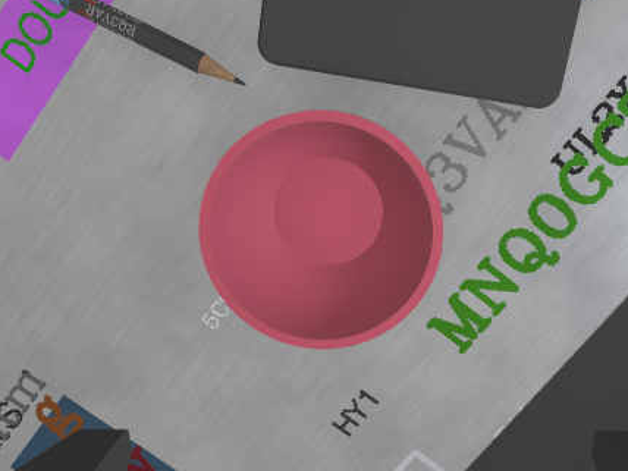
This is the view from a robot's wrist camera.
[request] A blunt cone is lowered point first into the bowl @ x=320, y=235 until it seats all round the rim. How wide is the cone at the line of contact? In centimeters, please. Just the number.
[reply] 9.5
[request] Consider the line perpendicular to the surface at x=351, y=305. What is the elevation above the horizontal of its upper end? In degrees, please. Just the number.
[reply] 21
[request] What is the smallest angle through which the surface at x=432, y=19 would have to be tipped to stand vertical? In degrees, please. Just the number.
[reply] 90
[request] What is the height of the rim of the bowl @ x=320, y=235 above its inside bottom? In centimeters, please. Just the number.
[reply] 5.2
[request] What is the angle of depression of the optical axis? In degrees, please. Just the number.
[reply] 76
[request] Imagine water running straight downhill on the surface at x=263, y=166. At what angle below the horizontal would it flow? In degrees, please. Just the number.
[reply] 60
